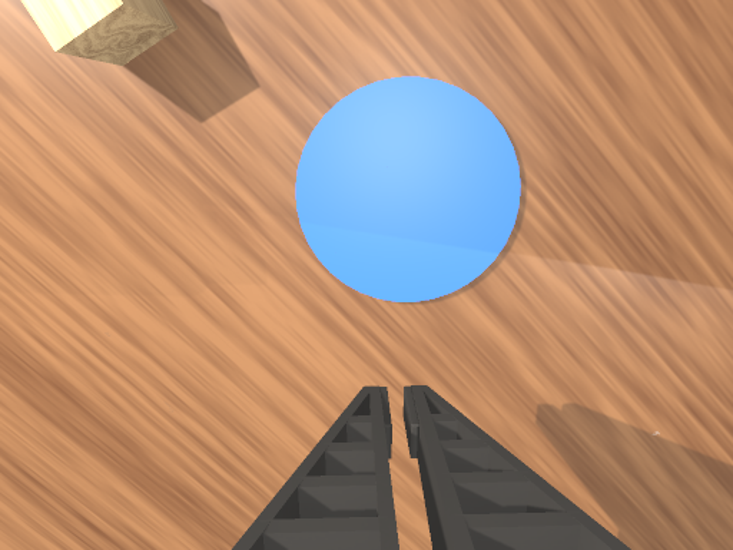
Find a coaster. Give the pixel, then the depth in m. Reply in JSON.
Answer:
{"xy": [408, 189], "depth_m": 0.186}

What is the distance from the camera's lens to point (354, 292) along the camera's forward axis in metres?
0.205

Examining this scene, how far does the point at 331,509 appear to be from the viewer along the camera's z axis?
86mm

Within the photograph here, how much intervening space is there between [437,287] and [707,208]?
109mm

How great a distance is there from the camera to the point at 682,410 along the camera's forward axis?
21.3 centimetres

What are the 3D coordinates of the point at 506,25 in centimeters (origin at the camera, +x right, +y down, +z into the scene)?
(5.0, -8.9, 17.1)

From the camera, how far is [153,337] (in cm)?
21.7

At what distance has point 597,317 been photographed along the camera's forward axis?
20.2 cm

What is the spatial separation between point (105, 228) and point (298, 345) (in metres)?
0.096

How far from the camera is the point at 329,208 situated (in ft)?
0.624

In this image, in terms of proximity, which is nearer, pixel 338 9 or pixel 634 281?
pixel 338 9

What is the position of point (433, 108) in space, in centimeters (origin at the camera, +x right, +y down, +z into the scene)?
(2.5, -6.2, 17.7)

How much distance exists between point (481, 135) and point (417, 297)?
0.224 ft

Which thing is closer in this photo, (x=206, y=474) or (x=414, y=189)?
(x=414, y=189)

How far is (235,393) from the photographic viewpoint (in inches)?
8.78

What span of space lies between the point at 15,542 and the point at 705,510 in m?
0.354

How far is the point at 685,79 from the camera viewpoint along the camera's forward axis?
173 millimetres
